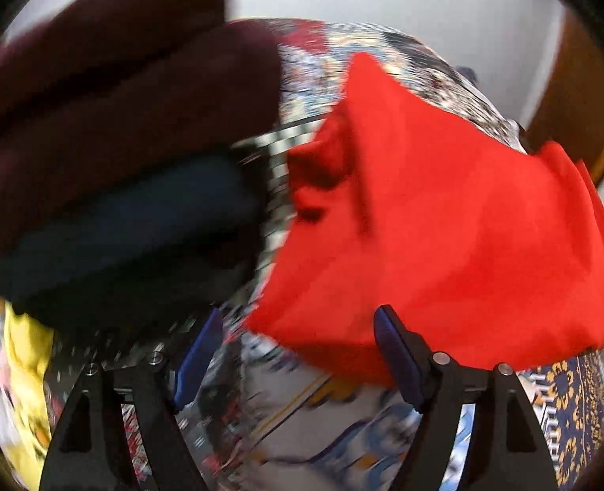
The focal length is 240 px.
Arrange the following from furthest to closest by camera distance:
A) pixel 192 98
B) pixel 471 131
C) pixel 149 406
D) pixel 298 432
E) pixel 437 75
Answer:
pixel 437 75 → pixel 471 131 → pixel 298 432 → pixel 192 98 → pixel 149 406

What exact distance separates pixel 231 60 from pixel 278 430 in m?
0.165

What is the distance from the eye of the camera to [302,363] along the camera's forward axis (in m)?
0.115

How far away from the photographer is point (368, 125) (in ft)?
0.496

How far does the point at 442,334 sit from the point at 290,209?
0.139m

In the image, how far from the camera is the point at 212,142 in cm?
9.2

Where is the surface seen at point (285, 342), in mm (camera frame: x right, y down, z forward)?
(-8, 51, 120)

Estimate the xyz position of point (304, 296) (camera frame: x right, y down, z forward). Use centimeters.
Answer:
(0.2, 2.7, 13.0)

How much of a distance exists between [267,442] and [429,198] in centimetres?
17.7

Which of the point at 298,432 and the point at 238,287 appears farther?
the point at 238,287

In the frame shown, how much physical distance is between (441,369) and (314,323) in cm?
7.0

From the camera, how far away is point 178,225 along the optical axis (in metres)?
0.096

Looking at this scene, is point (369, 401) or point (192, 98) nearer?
point (192, 98)

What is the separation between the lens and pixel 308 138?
0.235 metres

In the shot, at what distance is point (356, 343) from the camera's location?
0.358 ft

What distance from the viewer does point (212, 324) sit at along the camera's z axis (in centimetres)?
9.4

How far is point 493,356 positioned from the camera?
0.092 metres

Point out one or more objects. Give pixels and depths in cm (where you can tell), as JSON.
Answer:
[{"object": "yellow cloth", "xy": [24, 386]}, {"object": "red garment", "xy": [448, 228], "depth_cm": 13.7}, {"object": "bare bedspread", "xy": [305, 426], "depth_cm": 9.5}]
